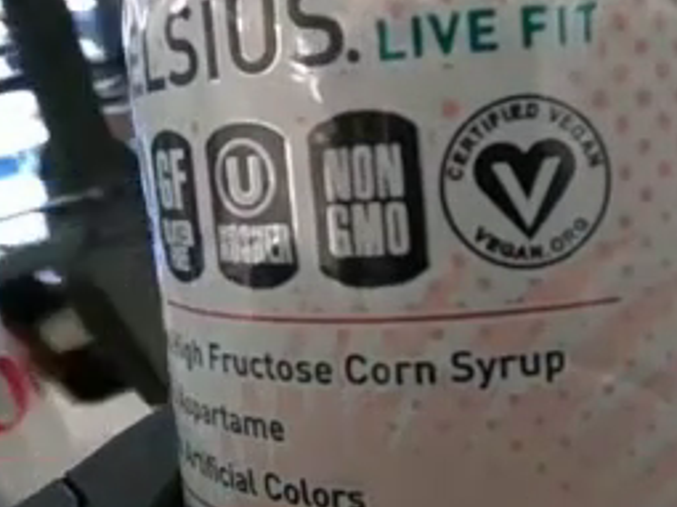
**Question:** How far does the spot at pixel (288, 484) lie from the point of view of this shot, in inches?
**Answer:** 2.6in

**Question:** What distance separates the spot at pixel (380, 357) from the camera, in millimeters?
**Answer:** 61mm

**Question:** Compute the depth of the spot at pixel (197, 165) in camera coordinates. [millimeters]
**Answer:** 66mm

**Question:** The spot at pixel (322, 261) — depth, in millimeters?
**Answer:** 61mm

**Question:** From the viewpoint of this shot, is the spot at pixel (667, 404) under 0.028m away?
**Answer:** No

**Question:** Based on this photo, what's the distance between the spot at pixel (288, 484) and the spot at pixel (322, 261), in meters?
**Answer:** 0.017m

